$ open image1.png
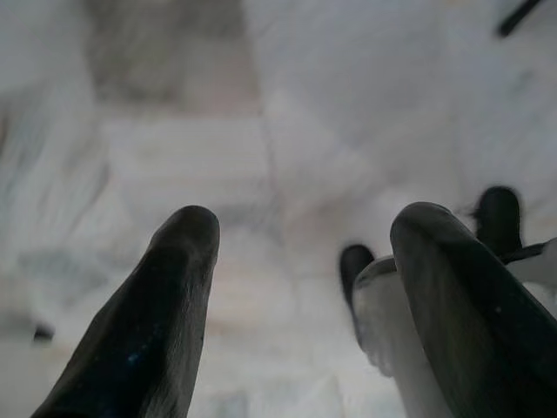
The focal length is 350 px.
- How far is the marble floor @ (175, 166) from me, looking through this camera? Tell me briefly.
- Maybe 24.4 inches.
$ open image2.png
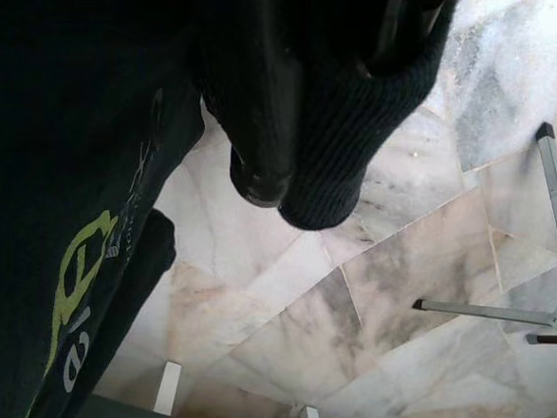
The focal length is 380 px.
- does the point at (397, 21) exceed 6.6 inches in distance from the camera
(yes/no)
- no
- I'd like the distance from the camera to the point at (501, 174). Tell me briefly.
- Maybe 30.0 inches.
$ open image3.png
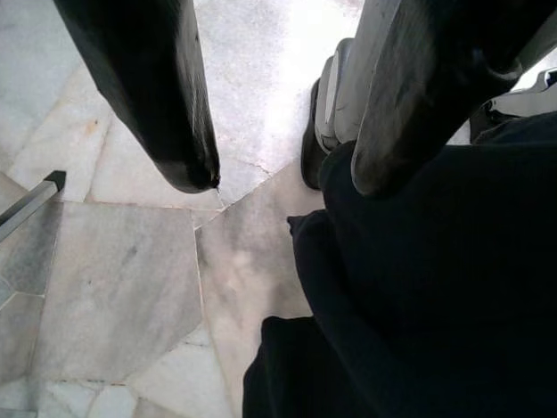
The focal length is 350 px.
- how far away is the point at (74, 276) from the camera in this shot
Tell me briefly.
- Its depth is about 23.9 inches.
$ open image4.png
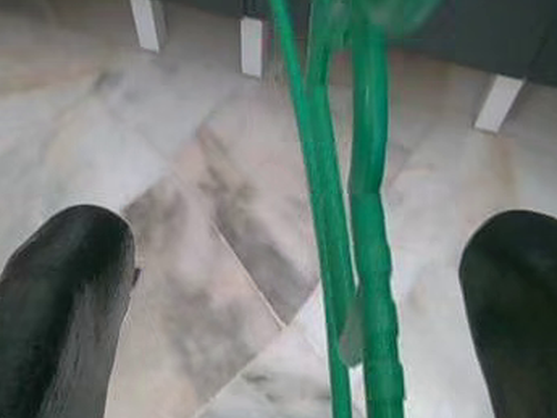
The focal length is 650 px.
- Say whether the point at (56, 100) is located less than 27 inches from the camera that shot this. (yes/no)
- no
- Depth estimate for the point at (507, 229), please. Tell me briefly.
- 3.9 inches, roughly.
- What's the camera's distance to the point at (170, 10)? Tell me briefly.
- The depth is 44.1 inches.
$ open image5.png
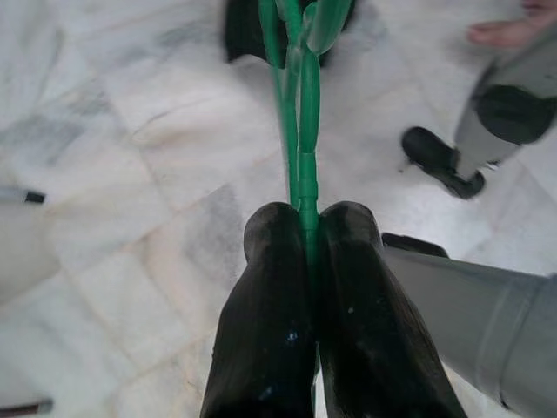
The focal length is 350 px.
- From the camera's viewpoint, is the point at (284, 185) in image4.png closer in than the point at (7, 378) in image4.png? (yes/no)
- no
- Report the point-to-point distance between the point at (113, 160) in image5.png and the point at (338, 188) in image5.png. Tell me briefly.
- Just about 18.9 inches.
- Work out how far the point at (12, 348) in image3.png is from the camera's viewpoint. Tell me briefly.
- Looks like 23.9 inches.
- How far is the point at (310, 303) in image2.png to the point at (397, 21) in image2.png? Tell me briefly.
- Around 32.5 inches.
